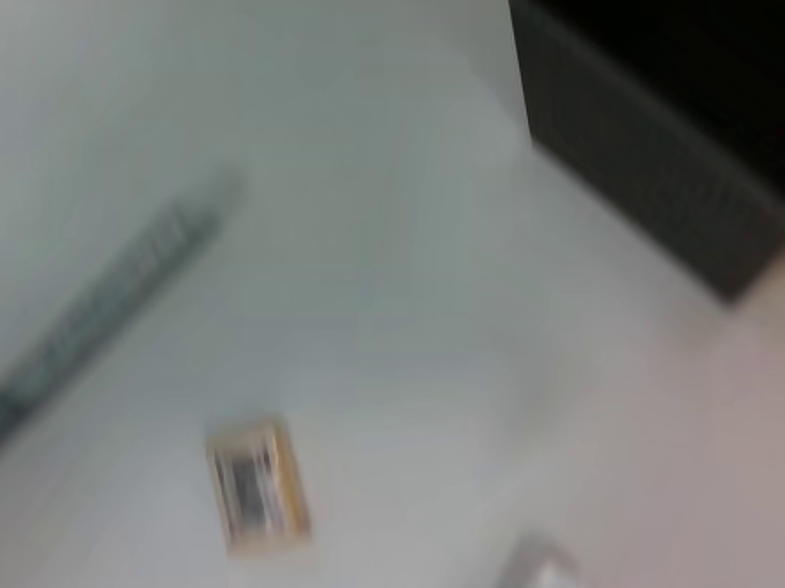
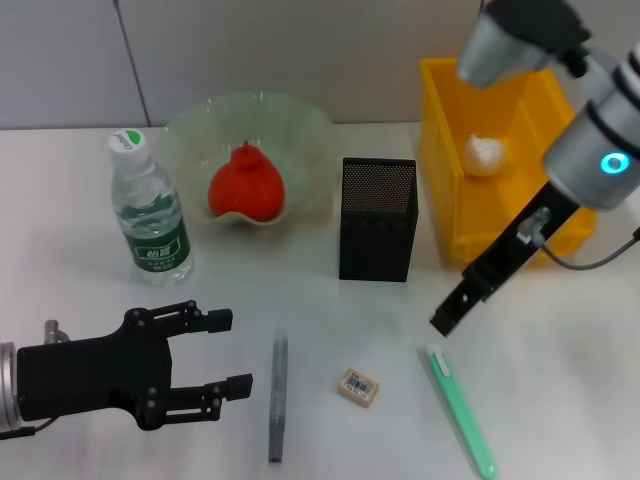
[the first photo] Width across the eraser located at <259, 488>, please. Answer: About 24 millimetres
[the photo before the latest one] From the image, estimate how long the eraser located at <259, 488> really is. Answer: About 35 millimetres
